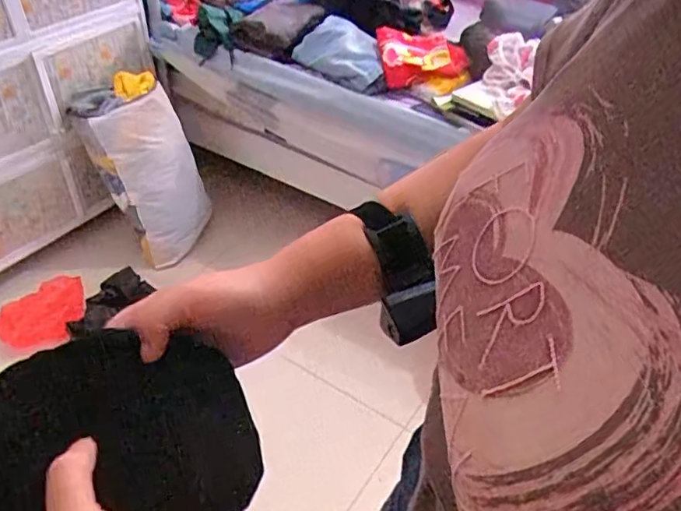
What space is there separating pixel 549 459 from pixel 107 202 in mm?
1691

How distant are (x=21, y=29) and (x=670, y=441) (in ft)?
5.142

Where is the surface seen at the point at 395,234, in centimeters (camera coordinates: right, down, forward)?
(4.0, -1.6, 42.7)

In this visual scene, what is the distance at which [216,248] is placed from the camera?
175.1 centimetres

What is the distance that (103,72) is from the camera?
5.149 feet

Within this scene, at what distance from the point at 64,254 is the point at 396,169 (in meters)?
0.992

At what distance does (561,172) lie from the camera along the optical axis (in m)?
0.240

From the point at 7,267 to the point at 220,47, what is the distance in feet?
2.658

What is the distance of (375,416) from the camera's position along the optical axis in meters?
1.388

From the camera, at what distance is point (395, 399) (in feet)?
4.622

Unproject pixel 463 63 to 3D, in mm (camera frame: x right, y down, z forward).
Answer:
(299, -466, 1427)

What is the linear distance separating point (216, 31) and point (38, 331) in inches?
34.67

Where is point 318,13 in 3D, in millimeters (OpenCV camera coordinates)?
(-57, -634, 1540)

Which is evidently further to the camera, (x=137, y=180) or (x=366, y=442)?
(x=137, y=180)

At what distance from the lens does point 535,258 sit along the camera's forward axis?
229 millimetres

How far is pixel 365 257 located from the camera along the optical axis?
429mm

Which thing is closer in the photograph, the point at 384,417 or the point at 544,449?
the point at 544,449

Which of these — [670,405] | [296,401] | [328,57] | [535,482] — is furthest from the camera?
[328,57]

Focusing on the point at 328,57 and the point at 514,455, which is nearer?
the point at 514,455

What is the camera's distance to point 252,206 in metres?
1.749

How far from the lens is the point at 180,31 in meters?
1.607

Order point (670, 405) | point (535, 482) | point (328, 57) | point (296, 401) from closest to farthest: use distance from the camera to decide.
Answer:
point (670, 405) < point (535, 482) < point (296, 401) < point (328, 57)

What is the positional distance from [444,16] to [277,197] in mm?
696
